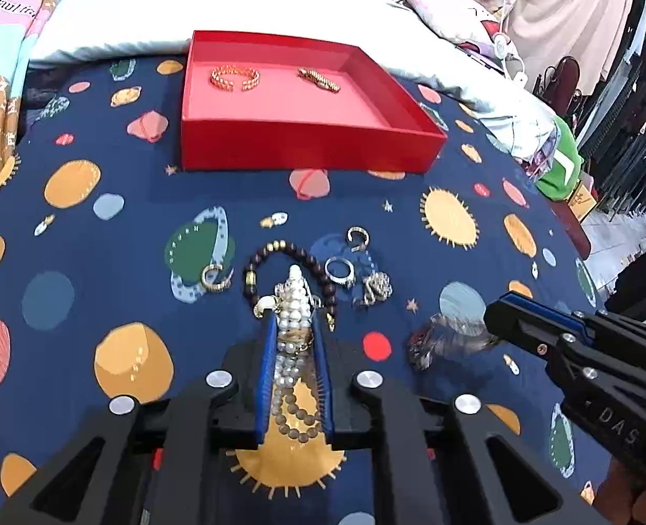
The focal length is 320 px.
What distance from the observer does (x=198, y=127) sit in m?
0.199

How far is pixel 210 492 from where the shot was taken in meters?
0.048

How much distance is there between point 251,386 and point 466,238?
0.261 metres

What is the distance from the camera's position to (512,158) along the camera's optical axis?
44.8 centimetres

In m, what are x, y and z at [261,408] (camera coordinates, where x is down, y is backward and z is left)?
(0.038, -0.076, 0.015)

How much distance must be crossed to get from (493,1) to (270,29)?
117.2 centimetres

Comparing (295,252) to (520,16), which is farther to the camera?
(520,16)

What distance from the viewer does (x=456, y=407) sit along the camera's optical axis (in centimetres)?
7.0

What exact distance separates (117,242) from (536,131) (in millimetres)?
880

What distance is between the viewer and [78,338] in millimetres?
141

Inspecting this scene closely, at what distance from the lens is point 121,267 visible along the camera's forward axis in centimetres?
17.5

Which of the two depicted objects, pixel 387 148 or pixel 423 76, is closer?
pixel 387 148

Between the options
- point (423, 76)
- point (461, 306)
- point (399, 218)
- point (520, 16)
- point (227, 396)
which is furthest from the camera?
point (520, 16)

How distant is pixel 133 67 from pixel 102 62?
0.198ft

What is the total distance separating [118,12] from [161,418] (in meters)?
0.593

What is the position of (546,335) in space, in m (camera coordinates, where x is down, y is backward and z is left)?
(0.036, -0.121, -0.105)

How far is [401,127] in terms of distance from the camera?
1.118 ft

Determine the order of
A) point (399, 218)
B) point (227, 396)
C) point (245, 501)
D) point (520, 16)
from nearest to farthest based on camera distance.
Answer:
point (227, 396) → point (245, 501) → point (399, 218) → point (520, 16)

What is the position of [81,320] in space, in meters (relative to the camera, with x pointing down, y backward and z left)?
(0.038, -0.147, 0.139)

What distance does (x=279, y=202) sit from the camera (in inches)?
9.56

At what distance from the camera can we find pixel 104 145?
22.5cm

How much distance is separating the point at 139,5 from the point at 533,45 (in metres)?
1.431

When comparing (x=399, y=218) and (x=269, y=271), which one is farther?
(x=399, y=218)
